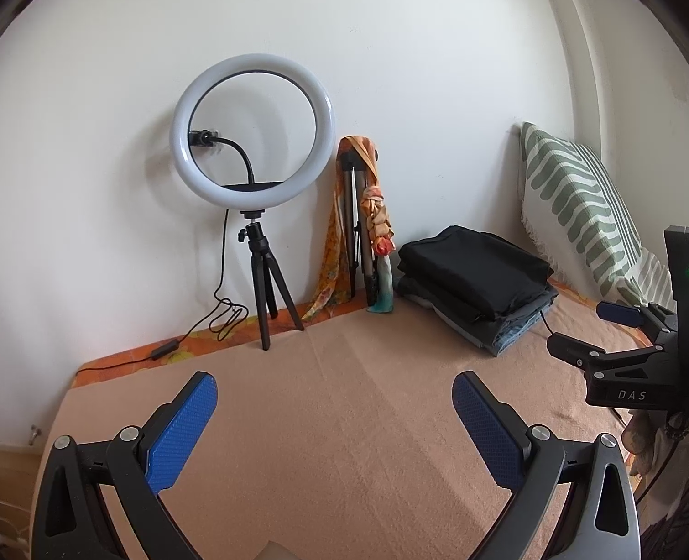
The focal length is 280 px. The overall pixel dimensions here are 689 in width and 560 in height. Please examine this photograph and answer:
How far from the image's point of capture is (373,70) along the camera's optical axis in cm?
46.7

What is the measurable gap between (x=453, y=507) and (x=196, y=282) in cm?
55.9

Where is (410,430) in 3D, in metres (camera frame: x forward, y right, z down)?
(0.314, 0.083, 0.188)

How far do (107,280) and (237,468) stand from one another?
43.9cm

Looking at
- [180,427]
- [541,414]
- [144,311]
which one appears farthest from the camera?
[144,311]

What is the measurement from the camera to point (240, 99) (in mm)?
400

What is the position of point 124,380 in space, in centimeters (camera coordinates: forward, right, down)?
(41.1, -44.0, 19.5)

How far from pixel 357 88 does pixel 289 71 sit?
0.605ft

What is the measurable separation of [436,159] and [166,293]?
661 millimetres

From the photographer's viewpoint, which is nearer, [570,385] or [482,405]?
[482,405]

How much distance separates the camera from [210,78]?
29.9 cm

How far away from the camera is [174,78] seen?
333 mm

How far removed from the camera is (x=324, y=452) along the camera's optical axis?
298mm

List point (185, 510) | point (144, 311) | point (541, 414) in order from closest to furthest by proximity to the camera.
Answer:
point (185, 510) → point (541, 414) → point (144, 311)

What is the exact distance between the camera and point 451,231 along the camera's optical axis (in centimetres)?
59.0

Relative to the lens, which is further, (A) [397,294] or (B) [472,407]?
(A) [397,294]

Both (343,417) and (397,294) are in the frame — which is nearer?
(343,417)

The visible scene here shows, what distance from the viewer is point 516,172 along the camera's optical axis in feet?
2.36

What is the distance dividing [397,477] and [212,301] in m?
0.47

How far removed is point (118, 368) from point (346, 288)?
0.54 meters

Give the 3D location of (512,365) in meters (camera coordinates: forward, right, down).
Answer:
(0.385, 0.272, 0.136)

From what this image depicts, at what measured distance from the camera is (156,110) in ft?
1.13

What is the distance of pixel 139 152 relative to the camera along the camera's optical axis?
0.36m
